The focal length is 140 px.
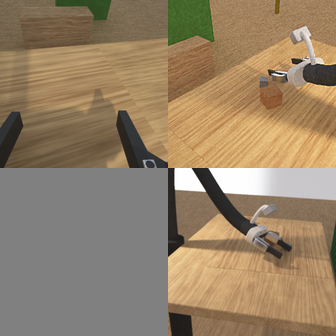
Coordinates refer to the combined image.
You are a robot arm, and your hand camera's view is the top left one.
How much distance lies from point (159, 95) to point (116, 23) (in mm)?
1991

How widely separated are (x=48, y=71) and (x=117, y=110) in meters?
0.10

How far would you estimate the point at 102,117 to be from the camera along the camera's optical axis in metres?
0.17

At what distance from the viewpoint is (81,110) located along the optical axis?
0.552 feet

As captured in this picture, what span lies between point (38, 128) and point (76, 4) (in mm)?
1866

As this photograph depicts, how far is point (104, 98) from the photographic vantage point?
18.4 centimetres

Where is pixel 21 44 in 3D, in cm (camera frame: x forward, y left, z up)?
(141.9, 63.3, 39.9)

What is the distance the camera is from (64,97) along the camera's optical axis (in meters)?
0.18

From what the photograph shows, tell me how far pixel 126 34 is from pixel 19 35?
126.1 cm

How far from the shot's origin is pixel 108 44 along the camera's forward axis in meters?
0.27

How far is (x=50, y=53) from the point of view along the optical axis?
0.23 metres

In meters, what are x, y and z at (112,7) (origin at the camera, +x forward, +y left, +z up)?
(2.328, -0.462, 1.247)

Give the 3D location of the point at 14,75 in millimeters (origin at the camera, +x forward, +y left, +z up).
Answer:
(188, 92, 11)

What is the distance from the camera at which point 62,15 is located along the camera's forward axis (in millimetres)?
1199

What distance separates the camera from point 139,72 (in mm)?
226

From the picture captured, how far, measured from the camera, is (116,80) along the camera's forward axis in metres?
0.21
